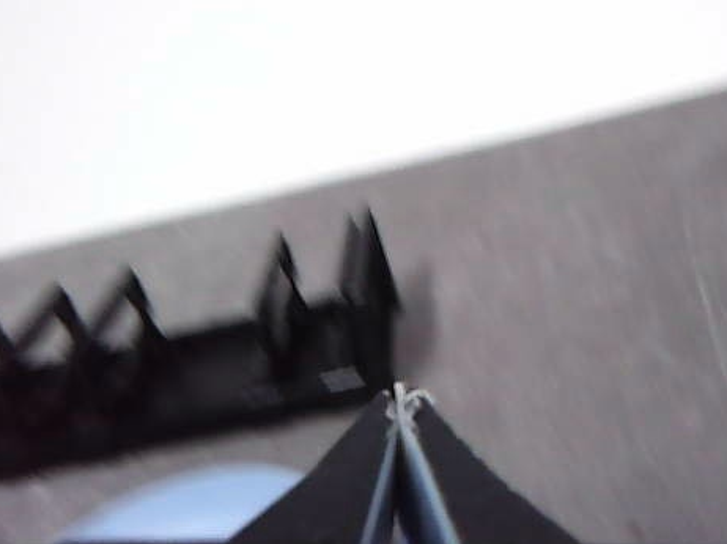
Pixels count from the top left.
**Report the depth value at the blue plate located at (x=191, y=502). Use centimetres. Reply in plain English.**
It's about 37.5 cm away.

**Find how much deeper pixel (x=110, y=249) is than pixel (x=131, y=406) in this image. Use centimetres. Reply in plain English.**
31.7 cm behind.

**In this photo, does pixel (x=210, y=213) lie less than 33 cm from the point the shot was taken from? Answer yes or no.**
No.

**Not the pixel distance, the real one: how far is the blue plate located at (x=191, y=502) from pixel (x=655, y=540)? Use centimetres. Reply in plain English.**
22.7 cm

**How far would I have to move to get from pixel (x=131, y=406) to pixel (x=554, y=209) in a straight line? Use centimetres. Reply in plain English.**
My estimate is 36.0 cm.

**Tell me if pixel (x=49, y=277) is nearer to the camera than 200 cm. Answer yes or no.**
Yes.

